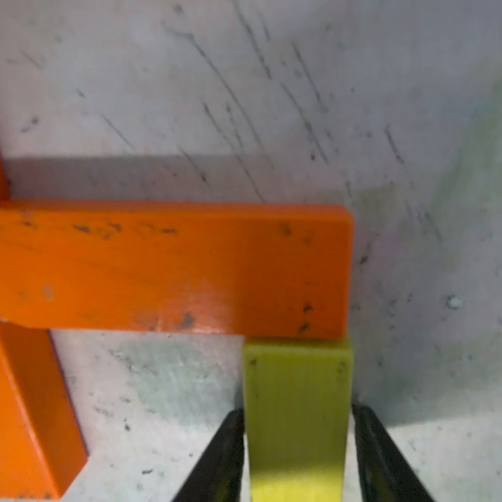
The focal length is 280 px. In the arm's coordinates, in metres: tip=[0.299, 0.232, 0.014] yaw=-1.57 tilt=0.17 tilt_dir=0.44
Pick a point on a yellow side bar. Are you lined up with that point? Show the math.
Yellow side bar: pixel (297, 382)
Going straight down, the gripper lands at: (294, 421)
Gap right in the image ≈ 0.002 m
Gap up in the image ≈ 0.027 m
Image right, in the arm's axes = (cos(yaw), sin(yaw)) = (cos(-1.57), sin(-1.57)) = (0.001, -1.000)
Image up, in the arm's axes = (-sin(yaw), cos(yaw)) = (1.000, 0.001)
Move = gap right * image right + gap up * image up = 0.002 * (0.001, -1.000) + 0.027 * (1.000, 0.001) = (0.027, -0.002) m
Goal = tip + move = (0.299, 0.232) + (0.027, -0.002) = (0.326, 0.230) m
Distance to move = sqrt(0.027^2 + (-0.002)^2) = 0.027 m
Lined up (within 0.02 m)? 0.027 >= 0.02, so no
